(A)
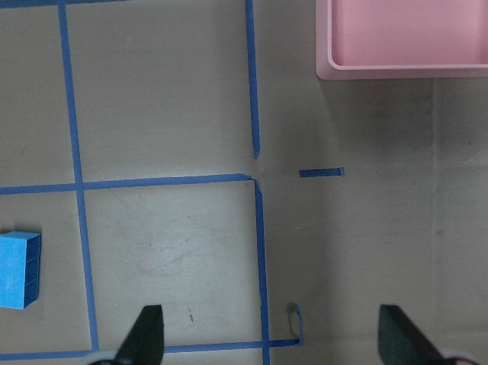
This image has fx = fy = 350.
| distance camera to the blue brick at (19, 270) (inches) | 17.9 |
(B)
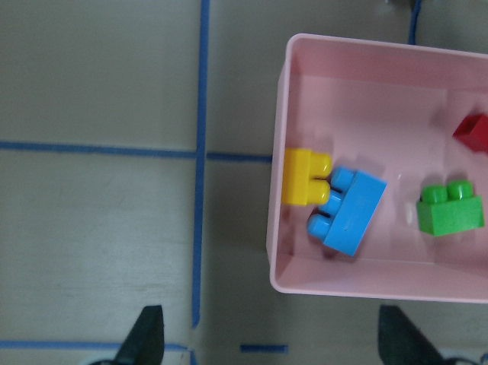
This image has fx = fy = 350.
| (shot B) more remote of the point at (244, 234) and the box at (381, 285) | point at (244, 234) |
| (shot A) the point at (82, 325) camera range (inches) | 19.5 |
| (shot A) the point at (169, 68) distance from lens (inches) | 18.1 |
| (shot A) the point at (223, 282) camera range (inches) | 19.3 |
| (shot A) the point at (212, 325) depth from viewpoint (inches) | 19.5 |
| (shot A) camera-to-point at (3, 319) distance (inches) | 19.4 |
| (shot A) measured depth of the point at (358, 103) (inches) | 18.3 |
